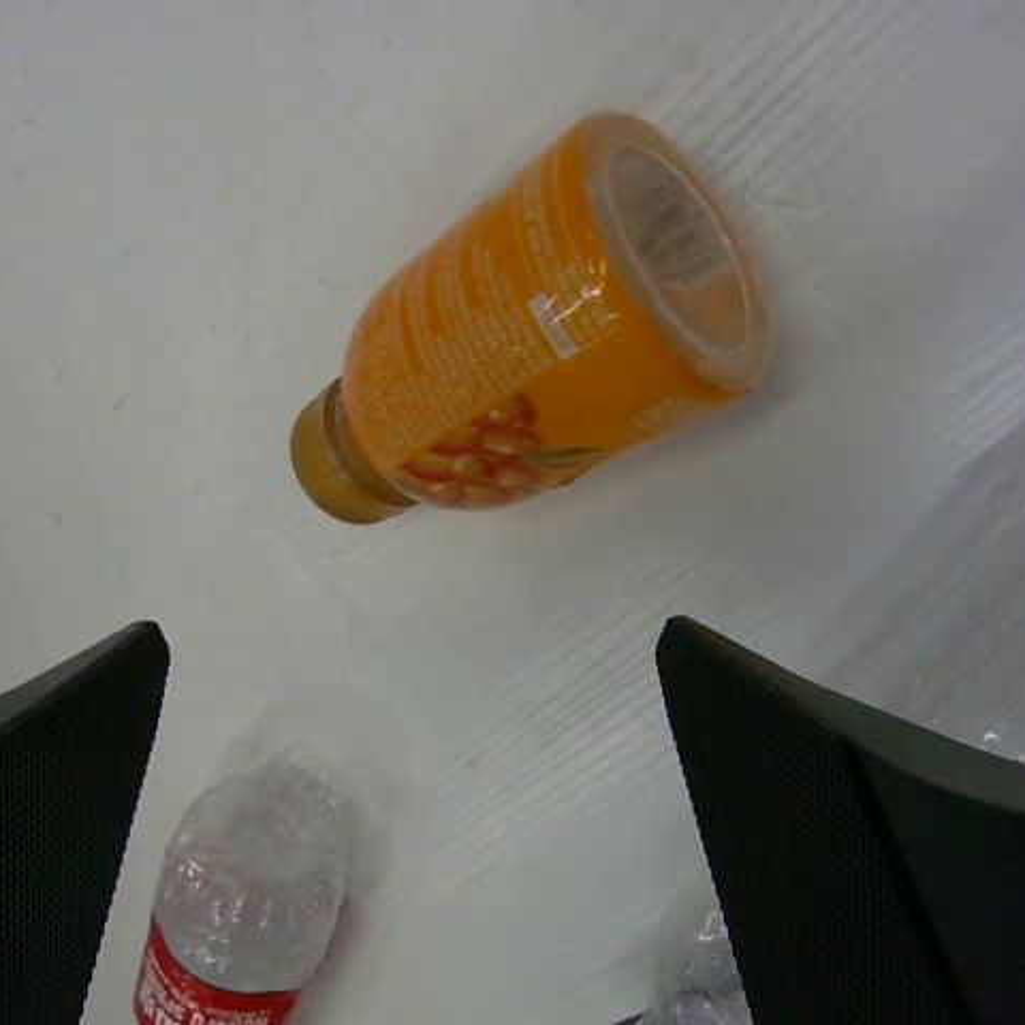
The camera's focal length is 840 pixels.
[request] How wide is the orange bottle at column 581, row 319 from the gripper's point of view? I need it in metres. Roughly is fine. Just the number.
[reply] 0.06
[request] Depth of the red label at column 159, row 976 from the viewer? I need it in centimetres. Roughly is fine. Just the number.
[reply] 28
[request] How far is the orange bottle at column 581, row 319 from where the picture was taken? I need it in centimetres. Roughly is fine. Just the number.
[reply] 15
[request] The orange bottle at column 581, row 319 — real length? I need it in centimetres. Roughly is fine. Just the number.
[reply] 12
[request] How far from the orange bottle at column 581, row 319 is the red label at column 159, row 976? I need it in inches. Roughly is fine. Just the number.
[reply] 10
